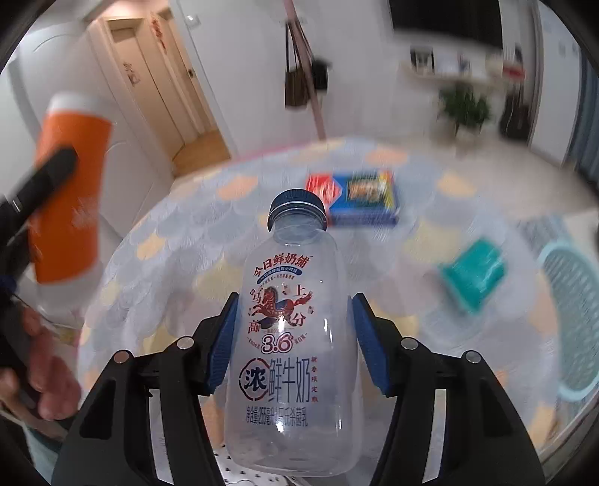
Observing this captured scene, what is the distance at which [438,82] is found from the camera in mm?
1154

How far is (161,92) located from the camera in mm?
2028

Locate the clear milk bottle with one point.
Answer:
[292, 336]

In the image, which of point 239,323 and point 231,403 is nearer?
point 231,403

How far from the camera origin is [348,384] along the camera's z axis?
0.08 m

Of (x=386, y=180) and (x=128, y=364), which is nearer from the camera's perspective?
(x=128, y=364)

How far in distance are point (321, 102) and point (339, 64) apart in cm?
31.7

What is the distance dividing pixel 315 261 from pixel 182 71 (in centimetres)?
324.6

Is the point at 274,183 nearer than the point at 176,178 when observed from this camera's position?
Yes

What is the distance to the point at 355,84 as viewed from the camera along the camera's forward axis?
49.55 inches

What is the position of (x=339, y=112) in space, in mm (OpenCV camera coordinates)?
(287, -930, 1433)

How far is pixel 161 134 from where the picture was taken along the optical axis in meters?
2.17

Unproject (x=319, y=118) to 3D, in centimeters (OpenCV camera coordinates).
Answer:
(12.3, -77.3, 127.6)

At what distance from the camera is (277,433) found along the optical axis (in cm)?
6.1

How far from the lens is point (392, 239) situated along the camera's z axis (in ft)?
0.62

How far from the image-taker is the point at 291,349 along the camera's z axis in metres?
0.08

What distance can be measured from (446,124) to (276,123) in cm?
137.9

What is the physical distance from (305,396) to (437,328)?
4.62 inches
